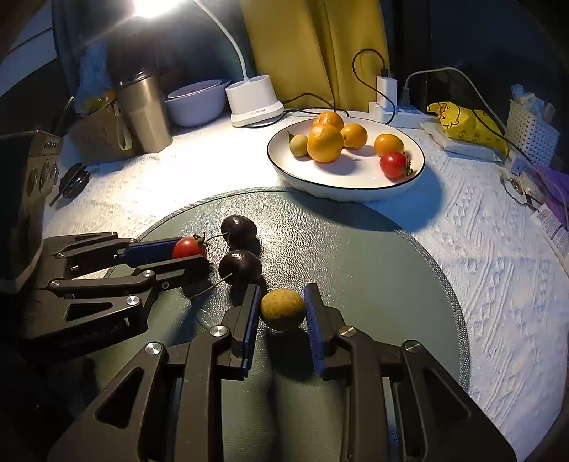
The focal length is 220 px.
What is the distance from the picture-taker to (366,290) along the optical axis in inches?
5.33

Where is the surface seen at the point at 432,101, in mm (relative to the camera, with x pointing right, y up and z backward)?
(264, 231, -265)

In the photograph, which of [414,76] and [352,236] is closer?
[352,236]

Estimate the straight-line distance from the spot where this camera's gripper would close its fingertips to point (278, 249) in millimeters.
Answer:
46

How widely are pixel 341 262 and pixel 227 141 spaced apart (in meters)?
0.28

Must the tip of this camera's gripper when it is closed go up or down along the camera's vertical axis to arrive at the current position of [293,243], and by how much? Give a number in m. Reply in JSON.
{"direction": "up", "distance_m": 0.027}

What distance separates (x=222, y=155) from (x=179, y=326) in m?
0.24

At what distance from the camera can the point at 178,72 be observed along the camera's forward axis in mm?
396

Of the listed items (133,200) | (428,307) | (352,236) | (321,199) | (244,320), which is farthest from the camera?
(133,200)

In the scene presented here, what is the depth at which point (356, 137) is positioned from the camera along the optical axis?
0.23 metres

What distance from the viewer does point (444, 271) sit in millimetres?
135

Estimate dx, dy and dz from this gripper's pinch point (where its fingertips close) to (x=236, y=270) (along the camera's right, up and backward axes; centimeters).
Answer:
(-3.0, 1.2, -0.6)

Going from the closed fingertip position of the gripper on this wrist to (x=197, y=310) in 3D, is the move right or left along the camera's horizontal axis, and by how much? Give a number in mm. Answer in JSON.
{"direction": "left", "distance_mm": 62}

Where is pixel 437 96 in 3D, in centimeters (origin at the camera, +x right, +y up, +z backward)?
(27.2, 23.8, -25.4)

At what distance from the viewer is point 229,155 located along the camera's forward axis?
292 mm

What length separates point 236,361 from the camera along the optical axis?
0.07 m

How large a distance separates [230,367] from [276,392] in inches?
2.25

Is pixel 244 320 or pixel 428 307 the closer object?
pixel 244 320

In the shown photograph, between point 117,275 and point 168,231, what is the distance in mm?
72

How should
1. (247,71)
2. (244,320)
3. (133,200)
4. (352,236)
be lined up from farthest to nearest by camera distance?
(247,71), (133,200), (352,236), (244,320)

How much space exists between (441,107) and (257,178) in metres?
0.32

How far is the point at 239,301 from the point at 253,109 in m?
0.37

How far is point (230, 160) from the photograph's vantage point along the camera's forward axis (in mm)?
280

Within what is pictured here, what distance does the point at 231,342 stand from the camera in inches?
2.95

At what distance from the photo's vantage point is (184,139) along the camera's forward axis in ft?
1.20

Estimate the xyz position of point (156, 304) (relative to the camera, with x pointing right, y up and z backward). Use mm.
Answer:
(-100, -57, -147)

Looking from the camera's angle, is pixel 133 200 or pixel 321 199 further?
pixel 133 200
